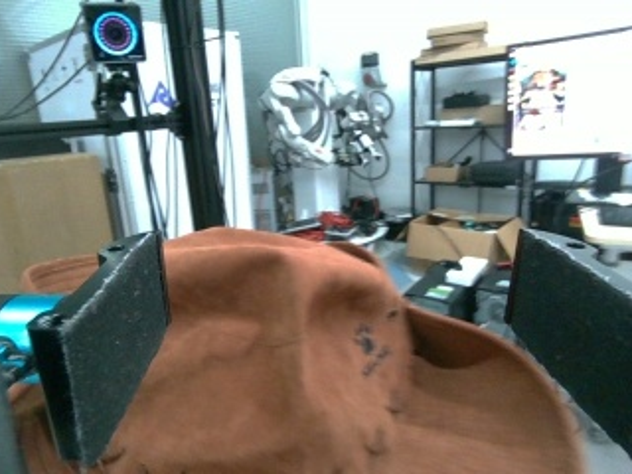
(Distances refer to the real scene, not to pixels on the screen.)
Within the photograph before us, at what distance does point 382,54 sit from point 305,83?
805 mm

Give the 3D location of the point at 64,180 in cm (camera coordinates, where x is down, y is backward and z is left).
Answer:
(-20.3, -148.6, 90.5)

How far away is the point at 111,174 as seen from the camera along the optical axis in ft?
5.23

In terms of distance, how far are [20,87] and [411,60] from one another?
7.916 feet

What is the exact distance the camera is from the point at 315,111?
2.93 m

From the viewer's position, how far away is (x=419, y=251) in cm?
263.3

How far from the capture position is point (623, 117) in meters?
1.33

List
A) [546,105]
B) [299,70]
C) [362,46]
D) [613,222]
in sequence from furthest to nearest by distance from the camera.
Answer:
[362,46] → [299,70] → [546,105] → [613,222]

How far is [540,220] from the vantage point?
8.036 ft

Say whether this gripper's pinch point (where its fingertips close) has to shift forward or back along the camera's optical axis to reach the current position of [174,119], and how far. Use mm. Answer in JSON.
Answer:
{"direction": "forward", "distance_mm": 1190}

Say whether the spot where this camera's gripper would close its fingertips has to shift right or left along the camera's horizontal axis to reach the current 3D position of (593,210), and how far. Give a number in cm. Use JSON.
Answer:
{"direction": "right", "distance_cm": 82.2}

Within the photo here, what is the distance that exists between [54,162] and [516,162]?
2.56 m

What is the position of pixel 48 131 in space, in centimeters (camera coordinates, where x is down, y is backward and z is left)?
(-25.3, -98.5, 64.0)

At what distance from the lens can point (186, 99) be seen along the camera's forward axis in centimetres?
130.8

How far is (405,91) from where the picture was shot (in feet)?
10.61

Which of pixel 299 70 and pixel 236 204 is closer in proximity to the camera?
pixel 236 204

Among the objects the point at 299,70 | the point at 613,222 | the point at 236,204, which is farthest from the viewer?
the point at 299,70

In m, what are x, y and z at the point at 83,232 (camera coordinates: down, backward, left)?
(-0.019, -1.568, 0.877)

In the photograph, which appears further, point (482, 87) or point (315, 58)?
point (315, 58)

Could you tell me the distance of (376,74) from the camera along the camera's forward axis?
331.6 centimetres

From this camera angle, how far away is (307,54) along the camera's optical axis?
3.38m

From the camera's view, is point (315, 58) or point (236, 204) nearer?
point (236, 204)

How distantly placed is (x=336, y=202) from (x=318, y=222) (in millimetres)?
307

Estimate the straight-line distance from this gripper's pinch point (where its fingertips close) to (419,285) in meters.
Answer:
1.53

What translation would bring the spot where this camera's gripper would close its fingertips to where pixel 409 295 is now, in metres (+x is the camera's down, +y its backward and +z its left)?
(0.197, -1.406, -0.322)

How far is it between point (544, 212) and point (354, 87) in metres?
1.63

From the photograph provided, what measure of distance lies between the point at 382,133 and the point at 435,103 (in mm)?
449
